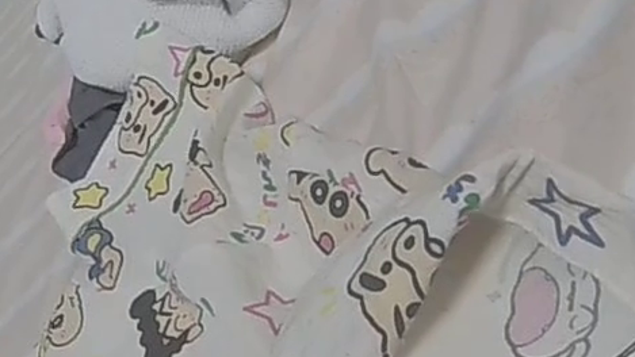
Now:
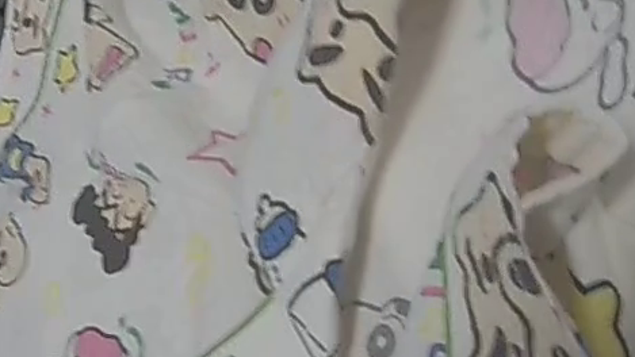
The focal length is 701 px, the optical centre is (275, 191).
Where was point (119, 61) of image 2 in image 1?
[210, 206]
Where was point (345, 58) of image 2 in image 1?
[386, 292]
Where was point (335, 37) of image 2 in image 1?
[383, 272]
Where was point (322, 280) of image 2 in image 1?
out of view
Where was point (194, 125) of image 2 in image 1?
[255, 281]
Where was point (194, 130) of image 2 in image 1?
[254, 286]
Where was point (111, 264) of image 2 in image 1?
out of view
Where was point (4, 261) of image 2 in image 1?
[59, 324]
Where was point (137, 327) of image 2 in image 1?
out of view
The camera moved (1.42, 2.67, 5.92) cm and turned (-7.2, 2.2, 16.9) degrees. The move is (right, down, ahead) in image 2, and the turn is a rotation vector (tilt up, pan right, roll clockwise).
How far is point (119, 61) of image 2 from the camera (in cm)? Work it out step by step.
Same point in image 1: (210, 206)
Lens distortion: small
With the camera's turn undone = (210, 206) rotated by (7.2, -2.2, -16.9) degrees = (177, 141)
Parallax in y = 141 - 61 = 80 px
Pixels from centre = 141 - 191 = -50 px
Depth = (focal length · move down - pixels from centre · move ahead) / parallax = (701 · 2.67 - (-50) · 5.92) / 80 = (1871.67 - (-296)) / 80 = 2167.67 / 80 = 27.1 cm
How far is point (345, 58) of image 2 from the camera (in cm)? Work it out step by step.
Same point in image 1: (386, 292)
Lens distortion: small
With the camera's turn undone = (386, 292) rotated by (7.2, -2.2, -16.9) degrees = (370, 172)
Parallax in y = 172 - 58 = 114 px
Pixels from centre = 172 - 191 = -19 px
Depth = (focal length · move down - pixels from centre · move ahead) / parallax = (701 · 2.67 - (-19) · 5.92) / 114 = (1871.67 - (-112.48)) / 114 = 1984.15 / 114 = 17.4 cm
